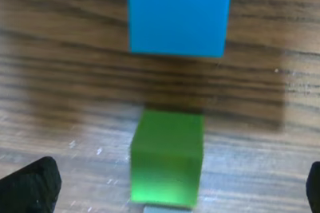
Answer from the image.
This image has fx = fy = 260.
Input: The gripper tips — how far from the small green plastic cube seen at (167,155)?
Output: 0.013 meters
Input: alignment move for the bright blue plastic cube seen at (180,2)?
Output: 0.001 meters to the left / 0.062 meters up
